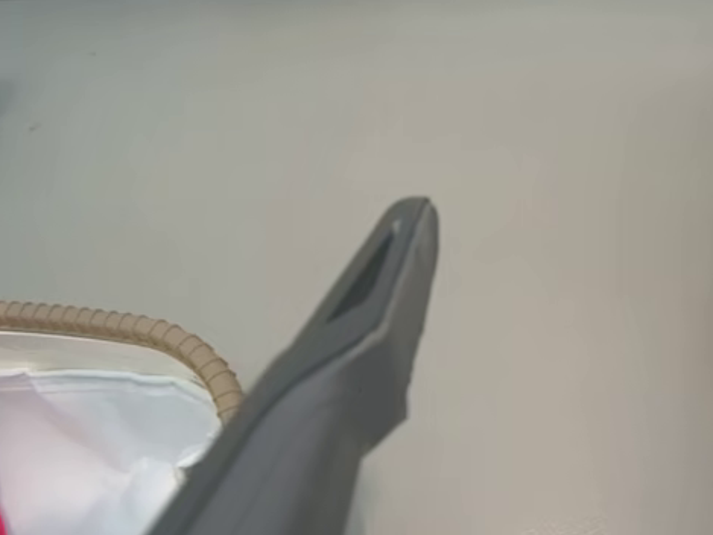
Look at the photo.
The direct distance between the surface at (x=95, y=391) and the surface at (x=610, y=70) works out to 38.4 cm.
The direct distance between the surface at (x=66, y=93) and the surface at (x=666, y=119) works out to 47.3 cm.
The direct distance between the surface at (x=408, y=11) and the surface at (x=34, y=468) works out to 40.3 cm.
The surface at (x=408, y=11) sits 60.5 cm from the camera.
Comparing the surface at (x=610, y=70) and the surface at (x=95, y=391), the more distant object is the surface at (x=610, y=70).
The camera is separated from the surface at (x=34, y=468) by 41.8 cm.
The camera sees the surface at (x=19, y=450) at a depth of 41.7 cm.
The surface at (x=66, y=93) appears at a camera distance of 65.4 cm.
